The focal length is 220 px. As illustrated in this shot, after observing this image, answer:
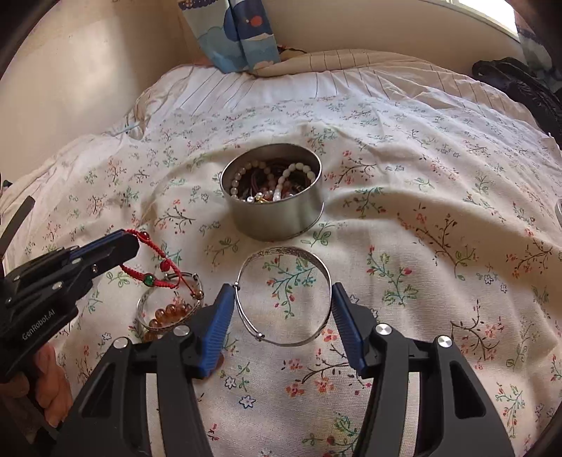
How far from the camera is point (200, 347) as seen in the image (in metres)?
0.07

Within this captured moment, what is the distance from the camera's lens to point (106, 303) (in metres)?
0.15

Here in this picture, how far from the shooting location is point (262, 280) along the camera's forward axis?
172mm

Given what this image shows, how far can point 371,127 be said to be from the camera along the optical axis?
284 millimetres

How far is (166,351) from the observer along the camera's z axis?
6.2 centimetres

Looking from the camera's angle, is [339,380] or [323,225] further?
[323,225]

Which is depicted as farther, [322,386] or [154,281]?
[154,281]

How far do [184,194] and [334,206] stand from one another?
17.5 centimetres

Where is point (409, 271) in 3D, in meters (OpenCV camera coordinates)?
(0.096, 0.027, 0.143)

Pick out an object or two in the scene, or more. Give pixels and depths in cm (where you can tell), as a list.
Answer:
- amber bead bracelet (168, 312)
- silver bangle (284, 260)
- round metal tin (272, 210): 17.5 cm

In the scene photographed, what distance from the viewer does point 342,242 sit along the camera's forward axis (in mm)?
180

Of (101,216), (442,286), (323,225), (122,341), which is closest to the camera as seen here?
(122,341)

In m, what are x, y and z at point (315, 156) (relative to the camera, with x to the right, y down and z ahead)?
(0.033, -0.078, 0.201)

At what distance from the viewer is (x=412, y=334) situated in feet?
0.38

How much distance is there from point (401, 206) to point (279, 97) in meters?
0.50

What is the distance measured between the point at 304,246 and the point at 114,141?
2.079 ft

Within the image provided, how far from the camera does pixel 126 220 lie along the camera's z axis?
0.29m

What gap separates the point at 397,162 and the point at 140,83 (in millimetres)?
1070
